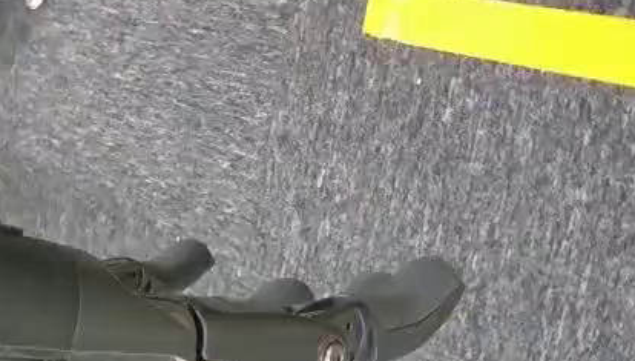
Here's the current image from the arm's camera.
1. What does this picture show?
It shows a dark robot hand above a mottled grey surface with a bright yellow strip on it.
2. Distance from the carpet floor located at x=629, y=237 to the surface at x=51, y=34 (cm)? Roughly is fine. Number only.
78
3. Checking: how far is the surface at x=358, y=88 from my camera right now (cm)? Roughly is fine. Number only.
71
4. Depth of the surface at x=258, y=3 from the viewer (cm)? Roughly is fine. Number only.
76
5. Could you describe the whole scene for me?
Dark robotic gripper fingers reach in from the lower left over a speckled grey, carpet-like surface. A bright yellow strip runs across the upper right, and a small pale object is partly visible in the top left corner.
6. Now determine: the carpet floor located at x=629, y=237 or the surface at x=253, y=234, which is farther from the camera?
surface at x=253, y=234
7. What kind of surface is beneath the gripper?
A speckled grey, carpet-like surface
